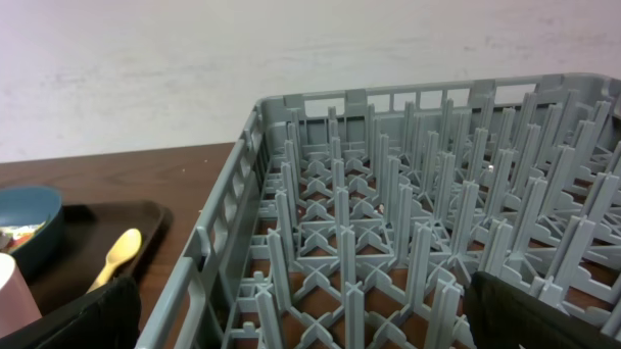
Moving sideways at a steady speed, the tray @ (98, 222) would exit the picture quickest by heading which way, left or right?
Left.
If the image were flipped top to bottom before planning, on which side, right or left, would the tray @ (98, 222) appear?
Left.
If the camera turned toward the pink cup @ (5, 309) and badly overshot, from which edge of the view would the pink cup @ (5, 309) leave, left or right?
Right.
